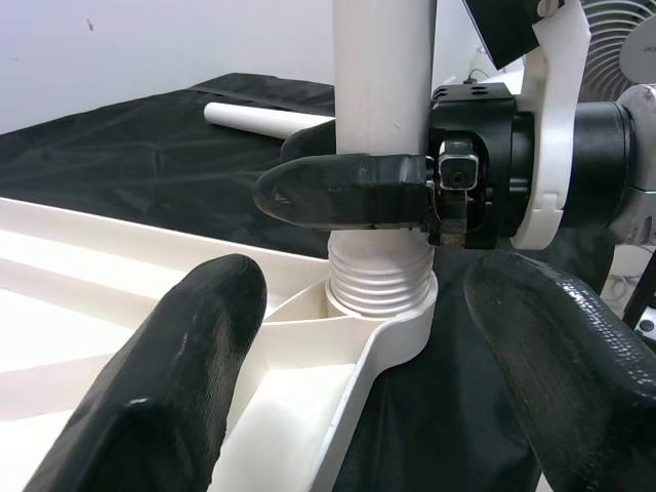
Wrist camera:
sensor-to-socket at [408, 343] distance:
19.0 centimeters
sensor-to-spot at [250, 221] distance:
30.0 centimeters
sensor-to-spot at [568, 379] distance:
6.4 centimeters
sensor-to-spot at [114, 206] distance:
33.4 centimeters
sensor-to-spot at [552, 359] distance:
6.8 centimeters
